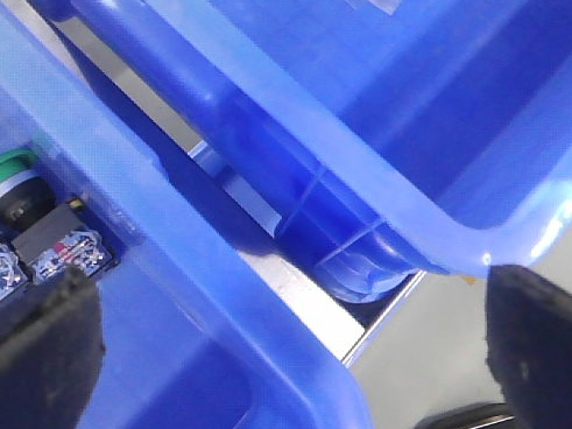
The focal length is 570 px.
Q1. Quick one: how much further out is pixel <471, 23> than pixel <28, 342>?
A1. approx. 32.4 centimeters

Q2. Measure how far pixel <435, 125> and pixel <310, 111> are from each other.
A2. approx. 21.8 centimeters

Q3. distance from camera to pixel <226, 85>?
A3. approx. 20.0 centimeters

